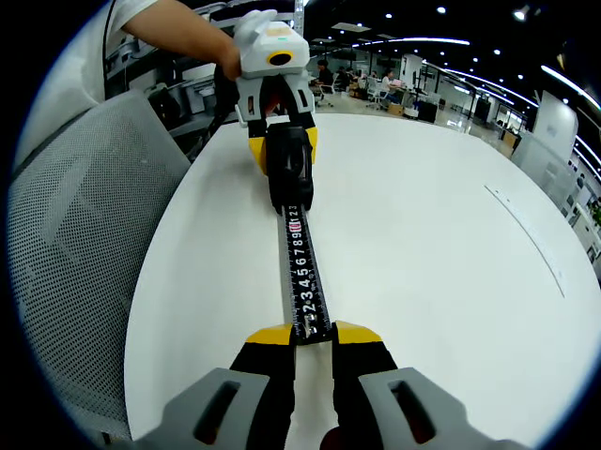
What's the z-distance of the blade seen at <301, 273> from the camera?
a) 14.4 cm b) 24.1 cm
a)
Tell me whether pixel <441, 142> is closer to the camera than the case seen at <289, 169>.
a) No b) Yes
a)
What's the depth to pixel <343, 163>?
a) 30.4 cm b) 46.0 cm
a)
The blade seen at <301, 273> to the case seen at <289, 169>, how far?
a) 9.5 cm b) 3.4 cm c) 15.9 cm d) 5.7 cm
a)
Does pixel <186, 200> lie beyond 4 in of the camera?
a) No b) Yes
b)
